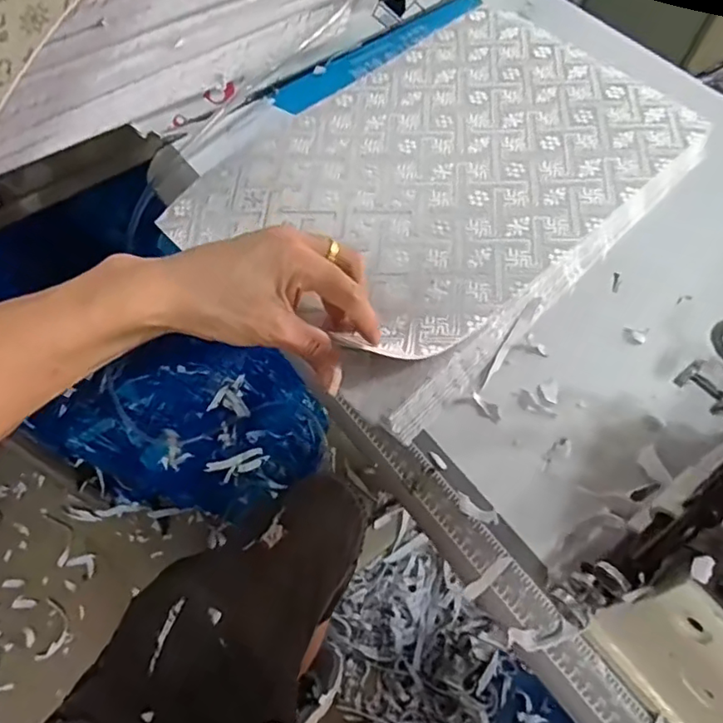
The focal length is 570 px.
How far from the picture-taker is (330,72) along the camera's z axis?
60.7cm

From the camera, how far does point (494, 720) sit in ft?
2.878

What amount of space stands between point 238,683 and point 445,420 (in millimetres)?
289

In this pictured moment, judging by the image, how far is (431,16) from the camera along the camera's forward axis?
63.1 cm

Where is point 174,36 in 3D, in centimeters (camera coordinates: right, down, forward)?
(-16.4, -28.5, 48.9)

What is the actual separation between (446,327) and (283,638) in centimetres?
34.7

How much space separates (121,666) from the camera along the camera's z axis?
49.1 centimetres

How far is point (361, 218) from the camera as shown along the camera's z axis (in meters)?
0.465

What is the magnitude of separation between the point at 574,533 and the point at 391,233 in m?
0.261

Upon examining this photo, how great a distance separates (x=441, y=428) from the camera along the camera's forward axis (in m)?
0.424

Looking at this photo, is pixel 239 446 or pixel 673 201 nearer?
pixel 673 201

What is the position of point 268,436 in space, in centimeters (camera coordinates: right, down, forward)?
(-18.3, 14.8, 111.4)

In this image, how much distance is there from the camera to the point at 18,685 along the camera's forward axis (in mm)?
958

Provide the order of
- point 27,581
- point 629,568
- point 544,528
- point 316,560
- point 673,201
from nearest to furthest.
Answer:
point 629,568, point 544,528, point 673,201, point 316,560, point 27,581

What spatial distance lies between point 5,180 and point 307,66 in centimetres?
31.2

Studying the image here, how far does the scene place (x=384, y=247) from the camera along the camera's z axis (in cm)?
45.3

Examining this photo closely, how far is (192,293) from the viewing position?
1.099ft

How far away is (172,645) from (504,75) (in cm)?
60.1

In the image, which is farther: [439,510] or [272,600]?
[272,600]

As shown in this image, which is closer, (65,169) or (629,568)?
(629,568)

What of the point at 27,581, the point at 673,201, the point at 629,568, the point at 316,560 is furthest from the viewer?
the point at 27,581

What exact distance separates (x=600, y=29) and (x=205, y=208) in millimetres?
498

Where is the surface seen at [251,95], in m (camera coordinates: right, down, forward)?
(-0.112, -0.271, 0.571)
